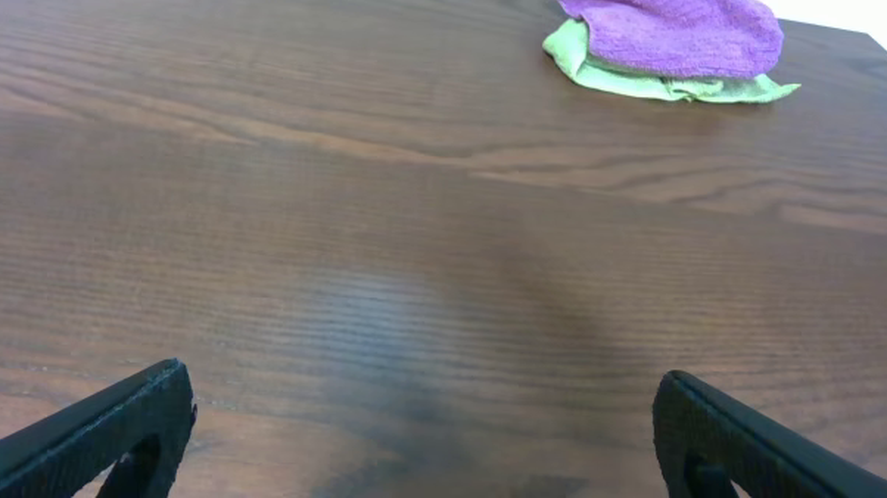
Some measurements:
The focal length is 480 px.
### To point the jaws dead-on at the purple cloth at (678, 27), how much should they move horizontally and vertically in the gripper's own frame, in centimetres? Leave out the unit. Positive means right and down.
(22.4, -6.1)

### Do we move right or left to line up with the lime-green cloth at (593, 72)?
right

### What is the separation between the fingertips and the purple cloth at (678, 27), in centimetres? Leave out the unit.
44.7

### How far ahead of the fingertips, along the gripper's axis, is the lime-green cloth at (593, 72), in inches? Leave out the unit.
14.0

